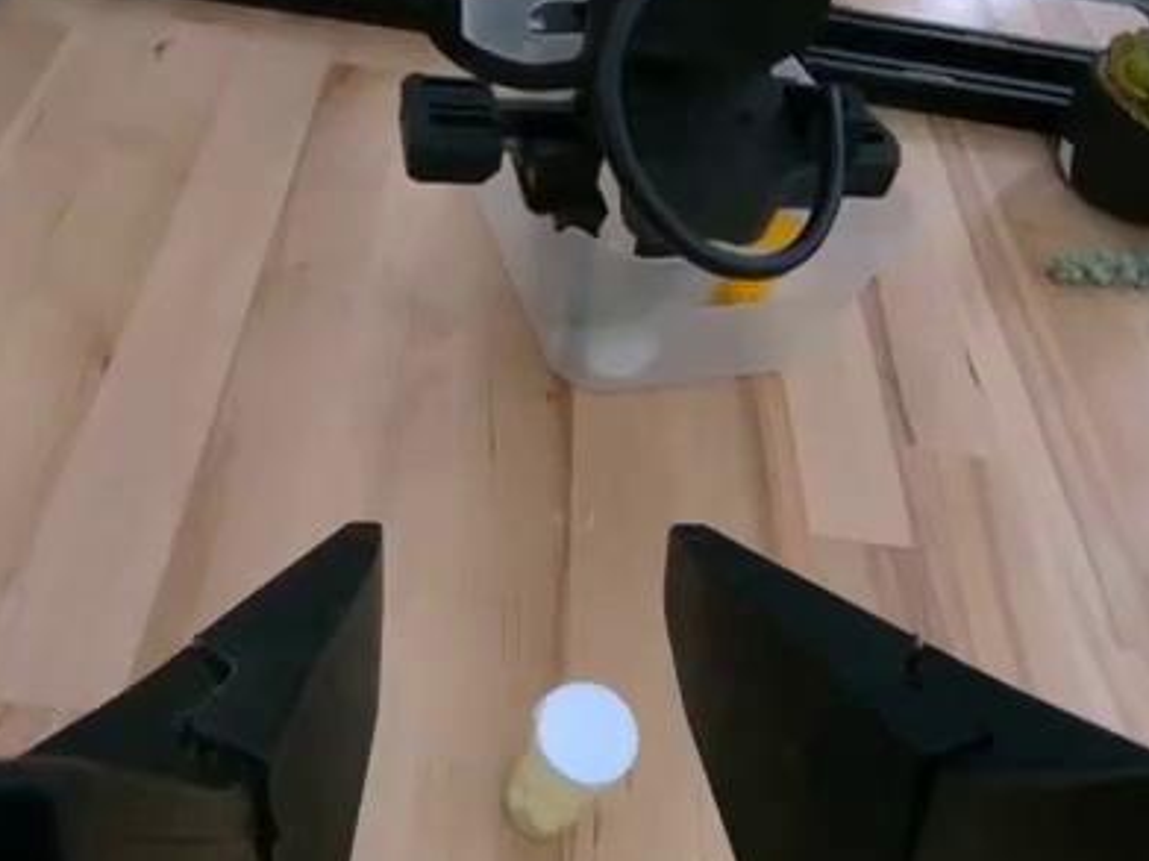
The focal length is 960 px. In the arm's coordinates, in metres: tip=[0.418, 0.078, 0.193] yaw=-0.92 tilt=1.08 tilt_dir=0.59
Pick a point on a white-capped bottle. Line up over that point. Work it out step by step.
White-capped bottle: at (580, 744)
Spot straight below the gripper: below the picture
Offset right in the picture ≈ 0.038 m
Offset up in the picture ≈ 0.034 m
Picture right, in the arm's axes = (cos(yaw), sin(yaw)) = (cos(-0.92), sin(-0.92)) = (0.606, -0.796)
Picture up, in the arm's axes = (-sin(yaw), cos(yaw)) = (0.796, 0.606)
Move = offset right * picture right + offset up * picture up = 0.038 * (0.606, -0.796) + 0.034 * (0.796, 0.606) = (0.050, -0.010) m
New position = tip + move = (0.418, 0.078) + (0.050, -0.010) = (0.468, 0.068) m
Length of the move = sqrt(0.050^2 + (-0.010)^2) = 0.051 m
Lined up to begin with (within 0.02 m)? 0.051 >= 0.02, so no
